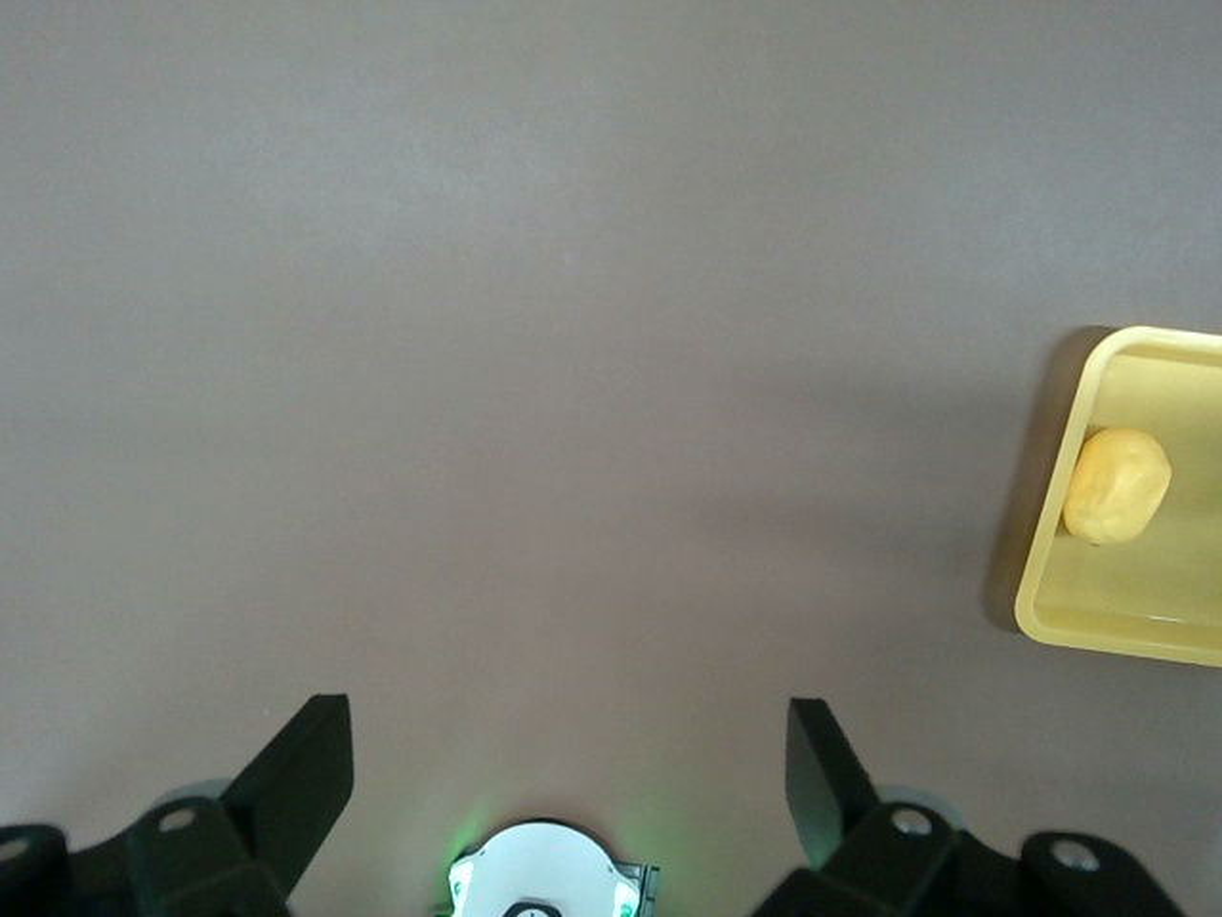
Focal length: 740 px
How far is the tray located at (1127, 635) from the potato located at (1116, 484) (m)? They're about 0.149 metres apart.
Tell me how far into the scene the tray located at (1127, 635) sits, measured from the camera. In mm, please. It's 604 millimetres away.
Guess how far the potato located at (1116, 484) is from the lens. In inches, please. I'd say 21.4 inches.
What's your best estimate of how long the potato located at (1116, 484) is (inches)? I'd say 3.5 inches.
